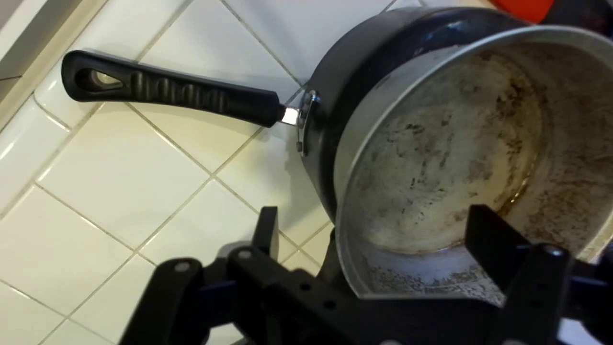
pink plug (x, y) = No pink plug in this image
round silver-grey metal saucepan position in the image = (446, 154)
